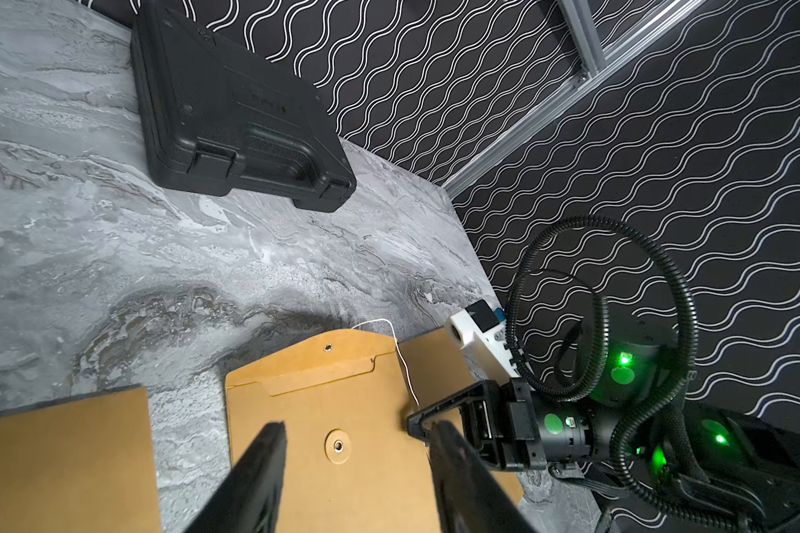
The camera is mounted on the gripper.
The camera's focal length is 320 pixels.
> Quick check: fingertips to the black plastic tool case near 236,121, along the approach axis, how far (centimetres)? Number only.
27.0
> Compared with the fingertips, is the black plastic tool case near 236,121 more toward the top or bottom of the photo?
top
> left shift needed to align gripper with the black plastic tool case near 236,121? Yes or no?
yes
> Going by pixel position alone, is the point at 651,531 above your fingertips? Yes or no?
no
